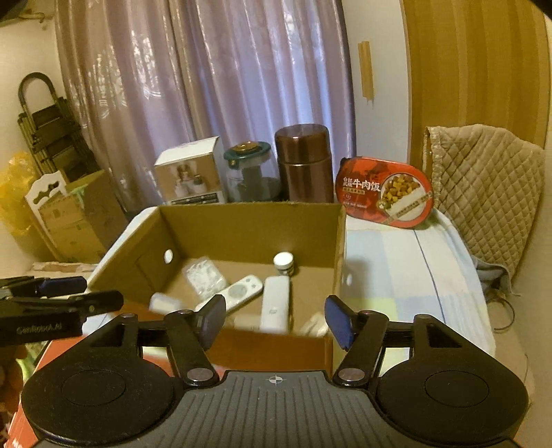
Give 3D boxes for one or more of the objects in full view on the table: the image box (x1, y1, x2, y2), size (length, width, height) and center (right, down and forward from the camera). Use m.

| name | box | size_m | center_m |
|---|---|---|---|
| clear jar | [273, 252, 294, 277] | [0.028, 0.025, 0.033] | [0.015, 0.070, 0.424] |

